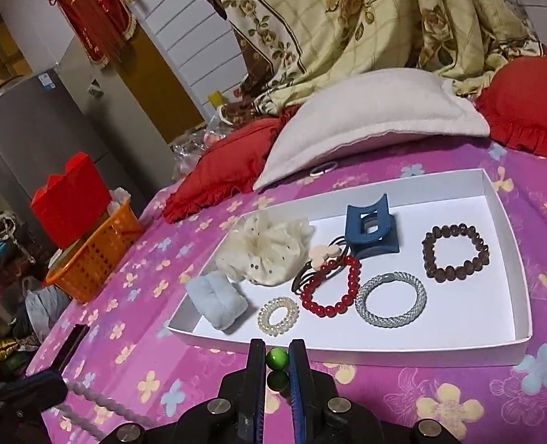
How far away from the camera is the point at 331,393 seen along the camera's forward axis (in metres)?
0.079

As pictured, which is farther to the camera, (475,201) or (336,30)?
(336,30)

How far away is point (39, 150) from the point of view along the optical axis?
111.6 centimetres

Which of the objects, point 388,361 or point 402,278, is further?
point 402,278

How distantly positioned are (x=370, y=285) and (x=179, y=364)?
0.220 m

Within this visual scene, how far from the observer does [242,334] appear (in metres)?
0.274

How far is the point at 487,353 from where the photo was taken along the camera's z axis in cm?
12.8

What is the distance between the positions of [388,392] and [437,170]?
11.86 inches

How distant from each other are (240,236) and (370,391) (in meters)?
0.257

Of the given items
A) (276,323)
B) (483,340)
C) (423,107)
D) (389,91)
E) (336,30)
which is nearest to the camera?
(483,340)

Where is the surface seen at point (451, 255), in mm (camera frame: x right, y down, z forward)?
(159, 24, 227)

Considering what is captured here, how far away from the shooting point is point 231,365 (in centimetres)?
25.0

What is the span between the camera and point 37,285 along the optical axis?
42.04 inches

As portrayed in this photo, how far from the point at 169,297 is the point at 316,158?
326 mm

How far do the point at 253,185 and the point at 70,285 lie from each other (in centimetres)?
49.8

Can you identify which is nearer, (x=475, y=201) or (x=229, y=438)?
(x=229, y=438)

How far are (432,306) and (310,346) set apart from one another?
106 millimetres

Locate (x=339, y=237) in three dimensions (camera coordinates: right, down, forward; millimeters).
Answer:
(70, 16, 309)

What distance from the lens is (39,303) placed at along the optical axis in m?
1.003

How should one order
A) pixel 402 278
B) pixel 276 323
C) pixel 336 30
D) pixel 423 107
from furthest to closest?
pixel 336 30 > pixel 423 107 > pixel 276 323 > pixel 402 278

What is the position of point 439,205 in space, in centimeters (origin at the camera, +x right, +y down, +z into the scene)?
(18.3, -2.5, 28.8)

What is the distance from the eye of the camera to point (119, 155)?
1.795m

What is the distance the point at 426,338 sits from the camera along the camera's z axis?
179 millimetres
